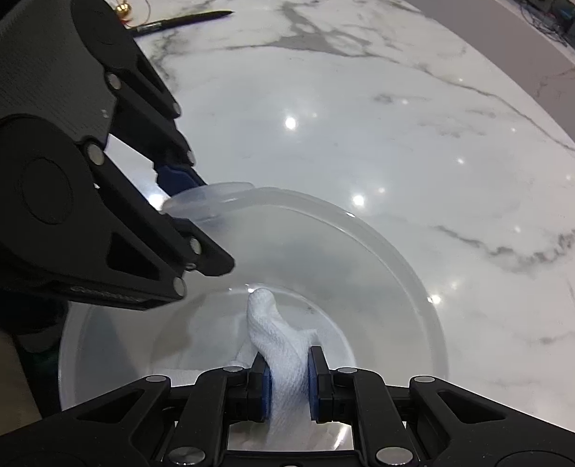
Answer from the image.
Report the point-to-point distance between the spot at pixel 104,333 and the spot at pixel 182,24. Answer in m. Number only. 0.371
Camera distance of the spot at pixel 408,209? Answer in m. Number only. 0.263
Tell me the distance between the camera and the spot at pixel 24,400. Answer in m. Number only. 0.343
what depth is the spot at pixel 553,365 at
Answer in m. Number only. 0.210
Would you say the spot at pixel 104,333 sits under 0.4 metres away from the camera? yes
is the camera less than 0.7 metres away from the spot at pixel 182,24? yes
